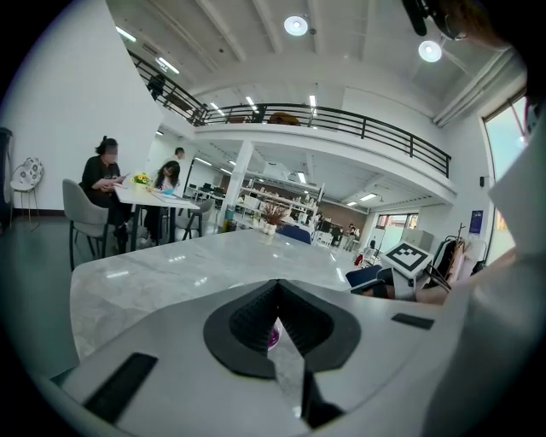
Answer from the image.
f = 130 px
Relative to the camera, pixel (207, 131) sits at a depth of 3.415 m.
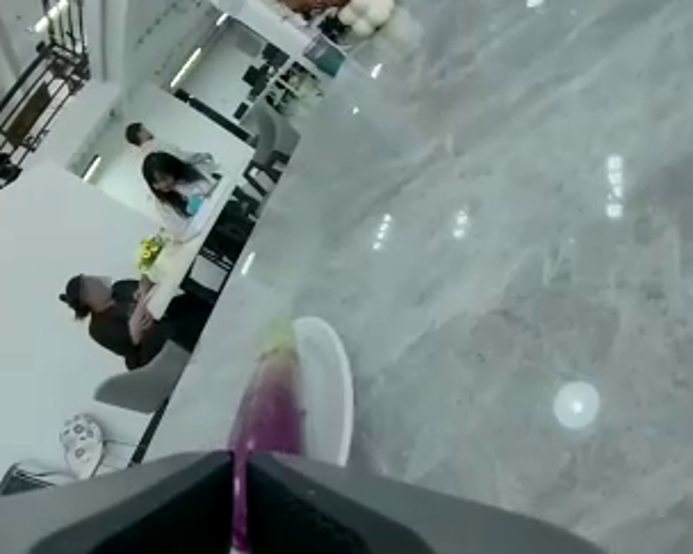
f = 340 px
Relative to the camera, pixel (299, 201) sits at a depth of 0.504 m.
